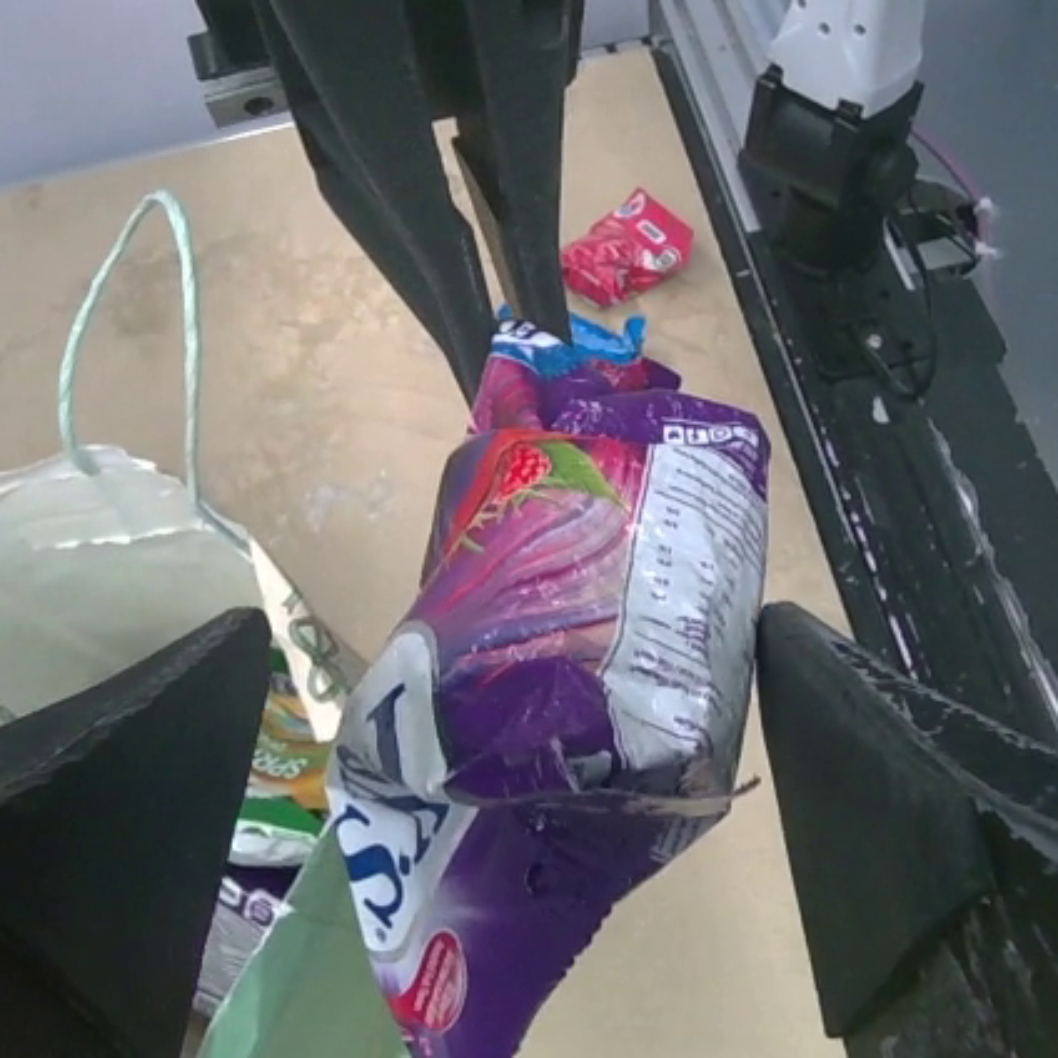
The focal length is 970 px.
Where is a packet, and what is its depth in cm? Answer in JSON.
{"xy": [537, 744], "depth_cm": 11.3}
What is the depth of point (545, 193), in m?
0.166
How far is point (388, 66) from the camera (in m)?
0.147
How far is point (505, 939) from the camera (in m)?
0.141
